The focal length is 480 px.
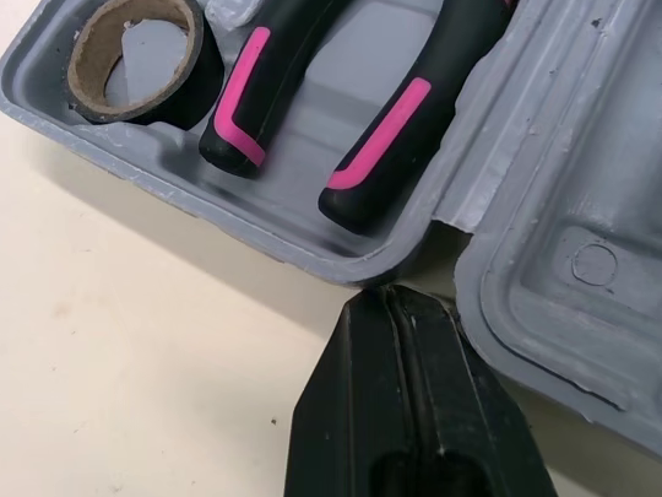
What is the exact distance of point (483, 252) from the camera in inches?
3.14

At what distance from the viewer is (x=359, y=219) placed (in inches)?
3.67

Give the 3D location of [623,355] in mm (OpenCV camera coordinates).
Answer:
(44, 16, 70)

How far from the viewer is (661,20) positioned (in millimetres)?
92

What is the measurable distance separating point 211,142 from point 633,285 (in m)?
0.086

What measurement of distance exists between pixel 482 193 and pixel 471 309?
0.021 metres

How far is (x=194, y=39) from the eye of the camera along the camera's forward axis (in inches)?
4.67

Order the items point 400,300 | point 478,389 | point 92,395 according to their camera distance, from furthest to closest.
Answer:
point 92,395
point 400,300
point 478,389

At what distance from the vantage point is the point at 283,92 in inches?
4.39

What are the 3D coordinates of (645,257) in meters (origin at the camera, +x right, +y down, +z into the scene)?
(0.056, 0.002, 0.084)

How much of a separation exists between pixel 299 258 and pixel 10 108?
0.086 m

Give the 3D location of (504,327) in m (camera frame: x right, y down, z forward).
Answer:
(0.027, 0.012, 0.074)

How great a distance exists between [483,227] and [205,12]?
0.088m

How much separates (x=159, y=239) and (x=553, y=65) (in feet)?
0.310

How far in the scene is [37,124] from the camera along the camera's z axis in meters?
0.115

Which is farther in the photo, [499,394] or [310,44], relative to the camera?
[310,44]

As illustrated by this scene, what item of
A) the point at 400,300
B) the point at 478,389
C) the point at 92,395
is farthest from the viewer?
the point at 92,395

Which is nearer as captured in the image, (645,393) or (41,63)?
(645,393)

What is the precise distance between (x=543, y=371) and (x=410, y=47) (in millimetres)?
74

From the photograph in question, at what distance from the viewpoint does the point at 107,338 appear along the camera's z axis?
11.6 cm

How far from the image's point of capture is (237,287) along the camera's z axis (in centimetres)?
11.0

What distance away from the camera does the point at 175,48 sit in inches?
4.89

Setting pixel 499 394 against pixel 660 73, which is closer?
pixel 499 394
